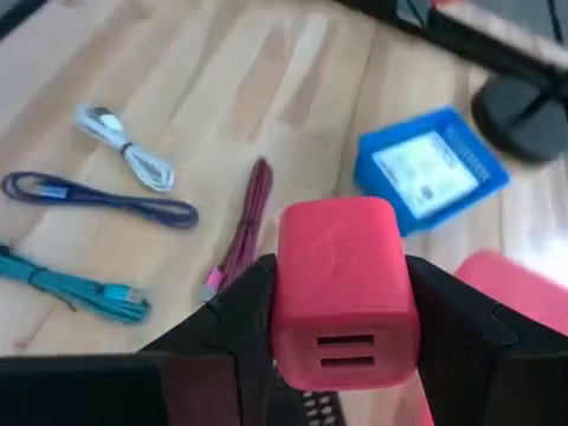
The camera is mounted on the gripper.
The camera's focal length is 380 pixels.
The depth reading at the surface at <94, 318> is 30.5 centimeters.
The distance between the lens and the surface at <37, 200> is 33.3 centimeters.
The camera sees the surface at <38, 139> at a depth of 36.6 centimeters.
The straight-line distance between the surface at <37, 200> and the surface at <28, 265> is 6.2 centimeters.
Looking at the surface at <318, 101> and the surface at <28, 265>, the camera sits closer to the surface at <28, 265>.
